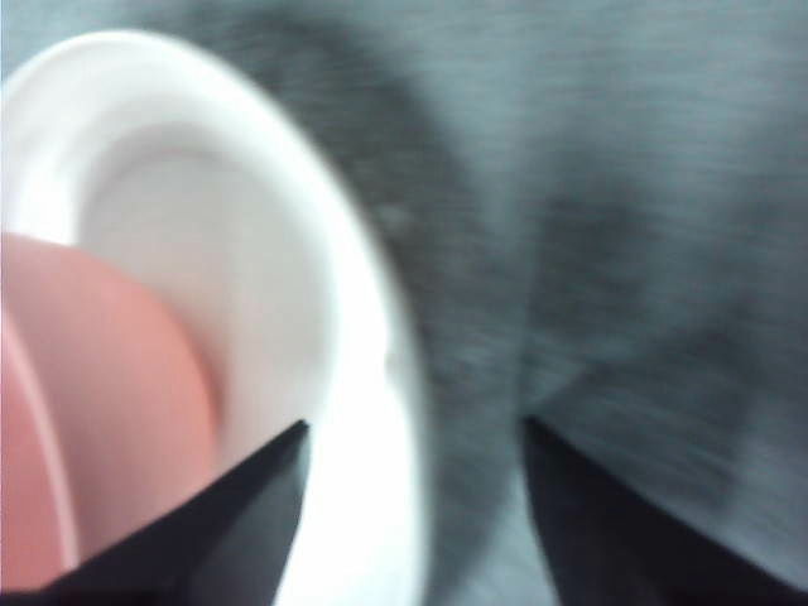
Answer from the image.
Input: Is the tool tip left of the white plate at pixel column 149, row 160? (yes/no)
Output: No.
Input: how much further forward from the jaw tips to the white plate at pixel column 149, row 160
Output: Roughly 64 millimeters.
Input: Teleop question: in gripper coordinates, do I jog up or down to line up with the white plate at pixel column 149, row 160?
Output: Up.
